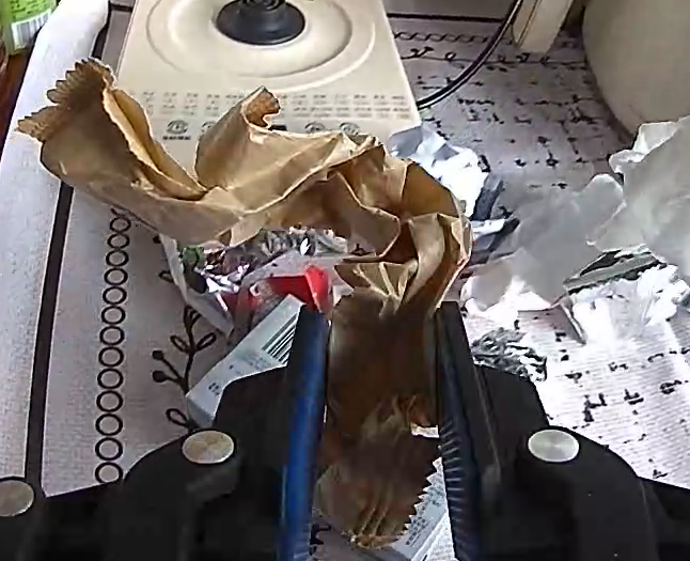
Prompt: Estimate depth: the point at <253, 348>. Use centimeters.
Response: Roughly 25 cm from the viewpoint.

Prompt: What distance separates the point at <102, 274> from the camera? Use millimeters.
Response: It's about 294 mm away.

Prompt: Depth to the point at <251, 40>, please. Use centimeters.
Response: It's roughly 37 cm from the lens.

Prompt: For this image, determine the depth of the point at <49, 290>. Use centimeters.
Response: Roughly 28 cm from the viewpoint.

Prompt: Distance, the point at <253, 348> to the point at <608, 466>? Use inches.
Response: Just about 7 in.

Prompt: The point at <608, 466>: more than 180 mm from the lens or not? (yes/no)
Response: No.

